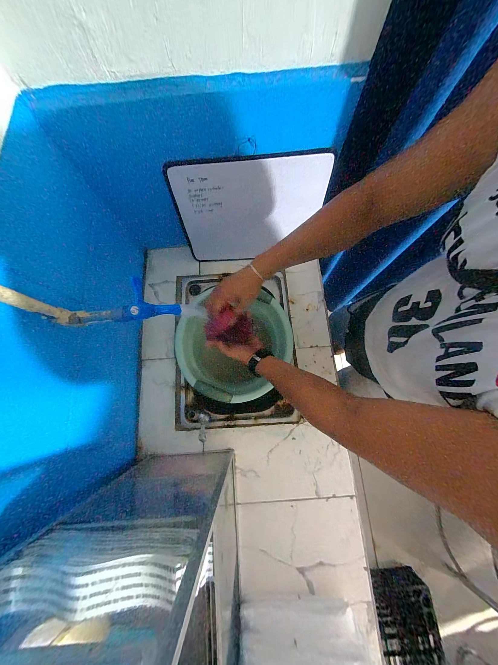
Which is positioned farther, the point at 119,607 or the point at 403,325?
the point at 403,325

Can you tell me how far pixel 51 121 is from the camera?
1.300ft

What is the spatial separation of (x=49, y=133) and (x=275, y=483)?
35.75 inches

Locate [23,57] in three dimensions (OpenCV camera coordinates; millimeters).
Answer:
(-344, -419, 329)

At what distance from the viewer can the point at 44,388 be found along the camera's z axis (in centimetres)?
39.5

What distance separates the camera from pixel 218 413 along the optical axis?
0.613 metres

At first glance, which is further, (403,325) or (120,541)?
(403,325)

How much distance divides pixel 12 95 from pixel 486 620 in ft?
8.356

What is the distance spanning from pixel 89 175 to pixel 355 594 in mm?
1132

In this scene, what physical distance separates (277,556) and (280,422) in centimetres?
31.0

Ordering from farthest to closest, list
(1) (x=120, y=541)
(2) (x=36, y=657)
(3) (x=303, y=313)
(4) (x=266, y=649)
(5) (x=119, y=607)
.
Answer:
(3) (x=303, y=313)
(4) (x=266, y=649)
(1) (x=120, y=541)
(5) (x=119, y=607)
(2) (x=36, y=657)

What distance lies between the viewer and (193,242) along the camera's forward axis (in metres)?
0.673

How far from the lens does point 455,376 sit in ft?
0.775

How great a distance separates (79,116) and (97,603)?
711mm

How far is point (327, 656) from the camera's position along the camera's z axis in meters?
0.390

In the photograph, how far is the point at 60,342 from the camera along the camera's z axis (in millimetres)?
440

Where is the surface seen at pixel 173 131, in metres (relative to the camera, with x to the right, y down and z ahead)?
(-0.149, -0.394, 0.423)

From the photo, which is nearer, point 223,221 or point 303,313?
point 223,221

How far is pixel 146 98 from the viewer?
376 millimetres

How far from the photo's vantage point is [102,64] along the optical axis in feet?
1.121

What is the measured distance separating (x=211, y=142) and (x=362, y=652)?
1.023 m

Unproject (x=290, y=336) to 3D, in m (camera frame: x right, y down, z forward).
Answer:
(0.129, 0.012, 0.667)

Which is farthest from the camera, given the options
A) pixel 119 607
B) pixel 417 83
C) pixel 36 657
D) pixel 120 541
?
pixel 417 83
